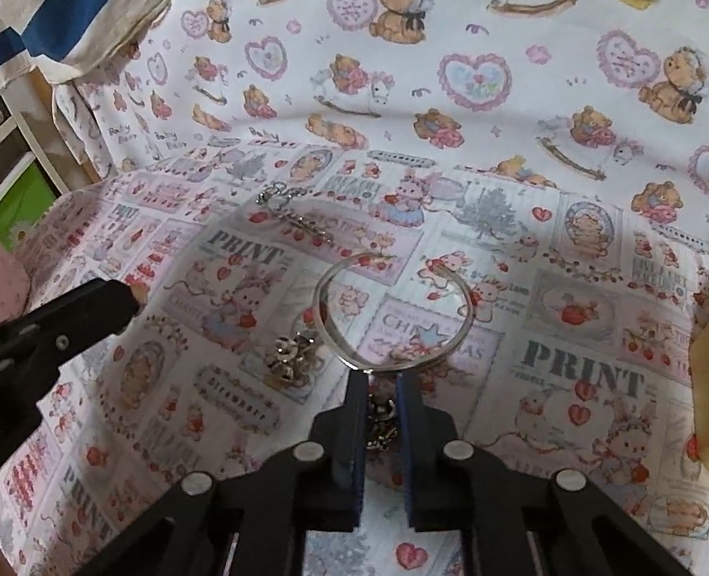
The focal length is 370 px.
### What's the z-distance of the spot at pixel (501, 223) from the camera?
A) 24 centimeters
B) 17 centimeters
B

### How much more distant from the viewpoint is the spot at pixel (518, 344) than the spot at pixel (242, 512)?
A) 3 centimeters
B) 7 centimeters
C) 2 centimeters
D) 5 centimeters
B

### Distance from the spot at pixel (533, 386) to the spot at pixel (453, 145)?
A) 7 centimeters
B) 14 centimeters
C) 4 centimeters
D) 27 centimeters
B

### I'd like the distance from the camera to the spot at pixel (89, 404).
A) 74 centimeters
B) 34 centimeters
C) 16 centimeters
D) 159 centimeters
C

